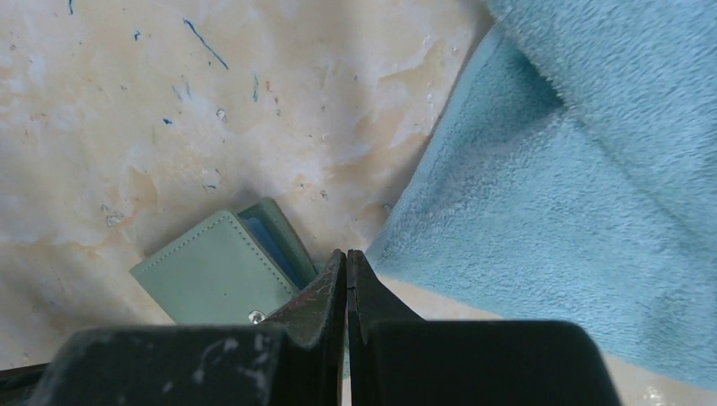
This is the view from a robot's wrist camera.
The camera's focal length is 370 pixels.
**Question:** In this picture, how far from the camera is the surface at [533, 135]?
**Answer:** About 12.8 cm.

**Question:** What's the distance from my viewpoint to the surface at [24, 47]?
**Answer:** About 15.6 cm.

**Question:** For this image, determine the depth of the surface at [219, 229].
**Answer:** About 15.8 cm.

**Question:** Which of the surface at [270, 76] and the surface at [545, 136] is at the front, depth-wise?
**Answer:** The surface at [545, 136].

**Question:** How far is it from the surface at [270, 76] over to the surface at [219, 229]?
**Answer:** About 6.9 cm.

**Question:** Say the depth of the surface at [430, 226].
**Answer:** About 14.4 cm.

